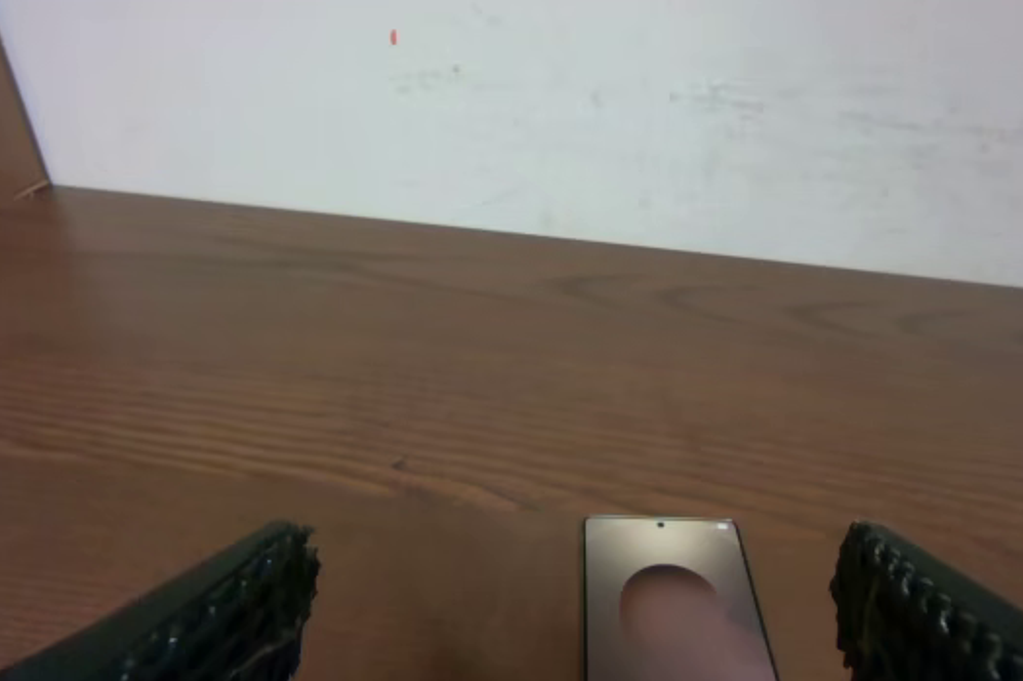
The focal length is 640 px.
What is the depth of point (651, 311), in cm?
49.9
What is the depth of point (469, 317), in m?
0.469
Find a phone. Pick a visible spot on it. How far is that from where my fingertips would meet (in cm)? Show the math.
Where the fingertips would meet: at (575, 559), depth: about 9.5 cm
Phone: at (674, 619), depth: about 27.3 cm
Forward = object depth - fingertip depth = 27.3 - 9.5 = 17.8 cm
Right of the fingertips: about 4.1 cm
Down from the fingertips: about 8.9 cm
Distance = sqrt(forward^2 + right^2 + down^2) = sqrt(17.8^2 + 4.1^2 + 8.9^2) = 20.3 cm
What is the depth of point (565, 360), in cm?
43.2
